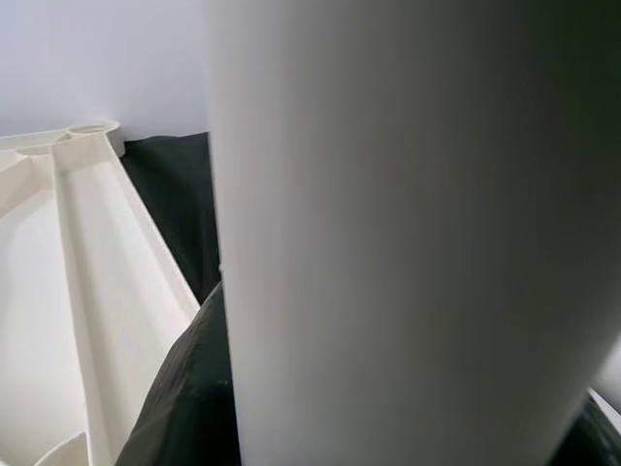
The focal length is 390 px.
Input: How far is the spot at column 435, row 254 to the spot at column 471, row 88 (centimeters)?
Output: 2.1
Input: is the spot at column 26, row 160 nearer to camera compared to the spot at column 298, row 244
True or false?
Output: false
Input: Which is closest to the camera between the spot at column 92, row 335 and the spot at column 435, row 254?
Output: spot at column 435, row 254
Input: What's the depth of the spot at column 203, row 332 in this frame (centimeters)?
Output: 6.4
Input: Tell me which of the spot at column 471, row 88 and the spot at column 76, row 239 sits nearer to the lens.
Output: spot at column 471, row 88
